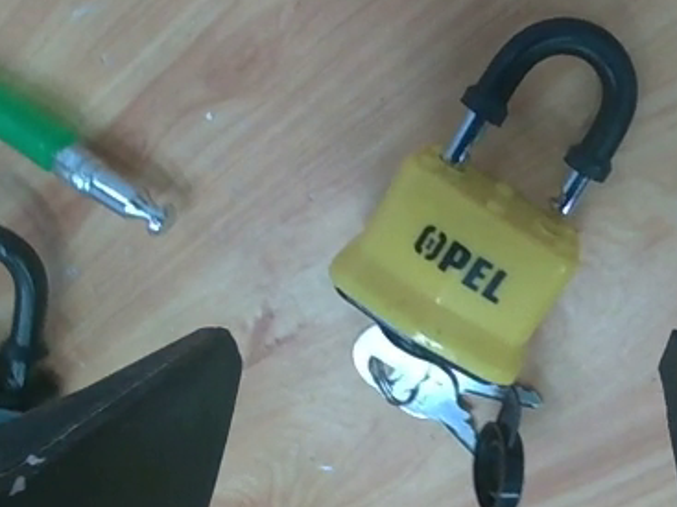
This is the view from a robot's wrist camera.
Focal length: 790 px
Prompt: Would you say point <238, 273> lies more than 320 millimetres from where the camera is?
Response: no

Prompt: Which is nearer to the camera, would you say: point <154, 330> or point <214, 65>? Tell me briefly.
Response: Point <214, 65>, I think.

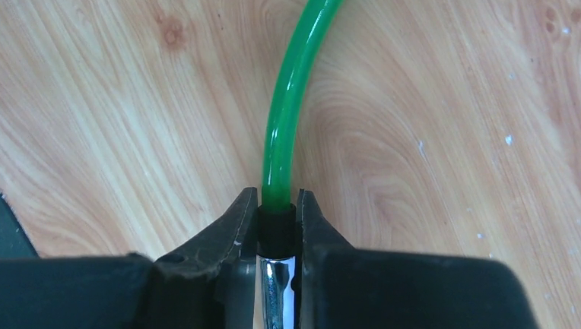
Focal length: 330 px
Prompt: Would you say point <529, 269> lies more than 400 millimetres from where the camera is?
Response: no

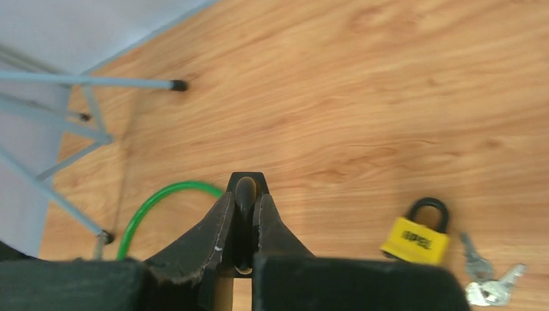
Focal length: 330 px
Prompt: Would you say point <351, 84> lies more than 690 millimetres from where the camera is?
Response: no

